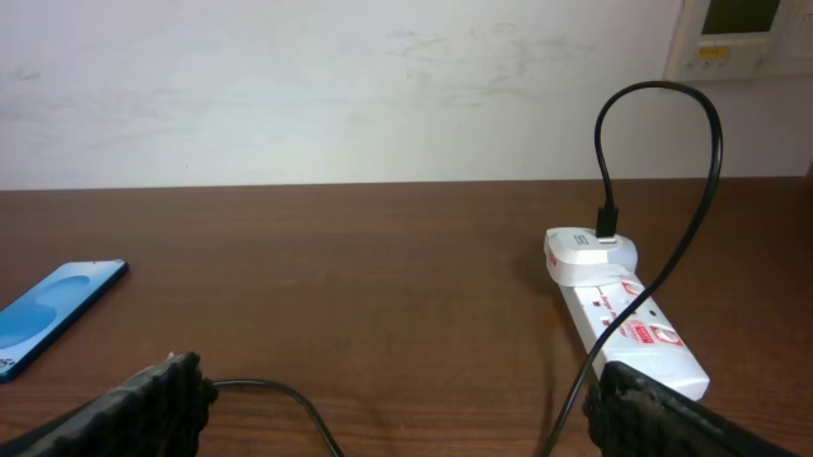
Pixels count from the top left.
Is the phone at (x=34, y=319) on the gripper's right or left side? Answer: left
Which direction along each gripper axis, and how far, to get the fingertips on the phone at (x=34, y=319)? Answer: left: 33.2 centimetres / down: 15.6 centimetres / forward: 22.5 centimetres
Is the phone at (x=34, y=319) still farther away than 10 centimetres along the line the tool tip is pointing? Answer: yep
